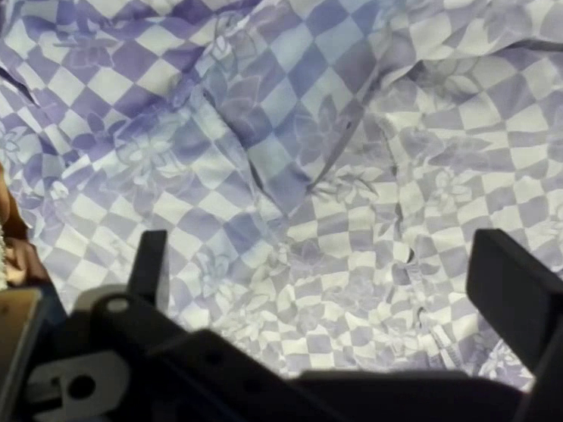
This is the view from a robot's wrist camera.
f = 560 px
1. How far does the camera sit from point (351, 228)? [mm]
Approx. 275 millimetres
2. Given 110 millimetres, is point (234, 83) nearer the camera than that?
No
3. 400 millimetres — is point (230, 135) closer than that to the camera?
Yes
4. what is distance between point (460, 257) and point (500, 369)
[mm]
Approx. 86 millimetres
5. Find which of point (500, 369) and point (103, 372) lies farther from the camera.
Point (500, 369)
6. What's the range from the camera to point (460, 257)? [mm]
Approx. 295 millimetres
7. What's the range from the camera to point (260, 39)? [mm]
Approx. 219 millimetres
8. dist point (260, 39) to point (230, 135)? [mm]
Approx. 39 millimetres
